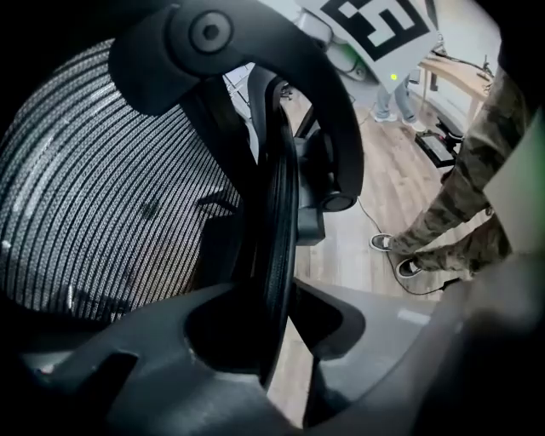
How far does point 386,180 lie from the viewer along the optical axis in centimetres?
80.7

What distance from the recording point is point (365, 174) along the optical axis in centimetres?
90.8

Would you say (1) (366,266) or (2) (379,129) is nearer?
(1) (366,266)

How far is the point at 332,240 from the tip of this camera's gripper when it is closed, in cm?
86.8

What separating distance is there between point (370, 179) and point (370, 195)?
15.3 centimetres

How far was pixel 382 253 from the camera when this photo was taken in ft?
2.19

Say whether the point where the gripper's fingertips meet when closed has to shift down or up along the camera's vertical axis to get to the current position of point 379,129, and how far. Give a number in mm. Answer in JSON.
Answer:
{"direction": "up", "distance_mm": 967}

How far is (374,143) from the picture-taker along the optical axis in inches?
37.60

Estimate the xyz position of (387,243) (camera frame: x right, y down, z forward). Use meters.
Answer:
(0.749, 0.183, 0.671)

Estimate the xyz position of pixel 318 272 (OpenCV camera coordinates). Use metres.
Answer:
(0.320, 0.388, 0.821)

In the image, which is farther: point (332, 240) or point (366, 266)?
point (332, 240)

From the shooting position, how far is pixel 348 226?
0.84 meters

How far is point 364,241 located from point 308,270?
0.44 metres

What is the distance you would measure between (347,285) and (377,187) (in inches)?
29.90

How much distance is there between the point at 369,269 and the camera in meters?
0.67

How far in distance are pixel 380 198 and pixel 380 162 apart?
372 millimetres

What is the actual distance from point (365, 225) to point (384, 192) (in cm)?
31.0

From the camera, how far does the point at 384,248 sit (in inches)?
26.34

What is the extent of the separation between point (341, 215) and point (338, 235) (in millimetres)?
160

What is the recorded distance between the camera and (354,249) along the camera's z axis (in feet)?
2.52

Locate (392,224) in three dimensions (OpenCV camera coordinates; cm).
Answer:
(81.8, 5.7, 69.4)

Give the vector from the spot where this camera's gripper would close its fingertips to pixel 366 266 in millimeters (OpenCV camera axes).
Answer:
(594, 273, 578)

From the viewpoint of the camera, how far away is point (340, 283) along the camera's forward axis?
724 mm
